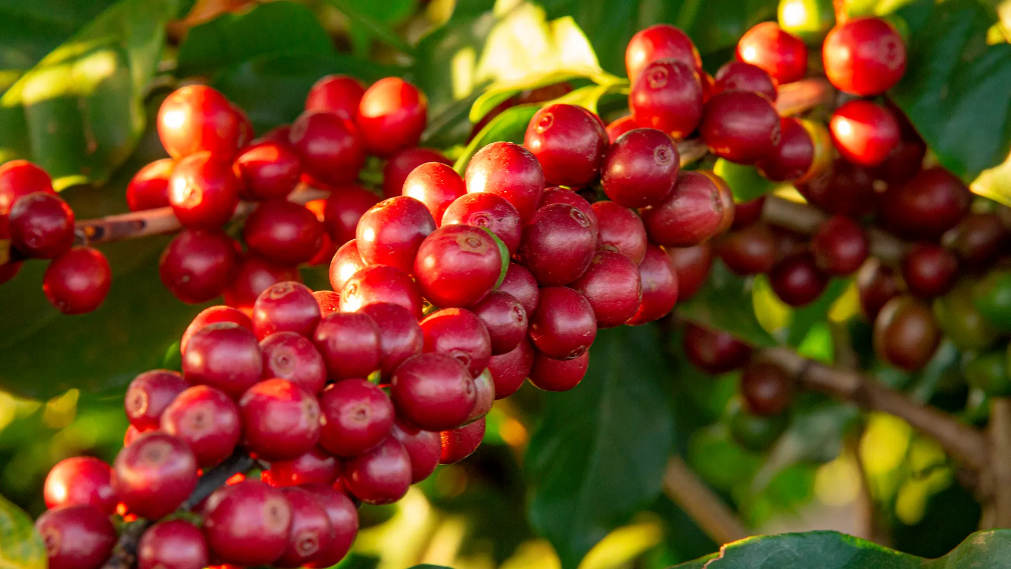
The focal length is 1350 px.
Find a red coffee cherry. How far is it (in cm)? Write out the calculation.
Pixel: (247, 523)
Edges: (203, 528), (291, 517)
Size in the image = √((291 - 203)² + (528 - 517)²) = 89 px
Real size ≈ 1.5 cm
Distance from the camera = focal length · real size / size in the image = 1350 · 1.5 / 89 = 22.8 cm
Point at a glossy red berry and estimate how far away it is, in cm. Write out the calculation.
Pixel: (155, 475)
Edges: (126, 507), (183, 441)
Size in the image = √((183 - 126)² + (507 - 441)²) = 87 px
Real size ≈ 1.4 cm
Distance from the camera = focal length · real size / size in the image = 1350 · 1.4 / 87 = 21.7 cm
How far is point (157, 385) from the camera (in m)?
0.237
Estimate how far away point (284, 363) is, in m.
0.241
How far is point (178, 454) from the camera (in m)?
0.222
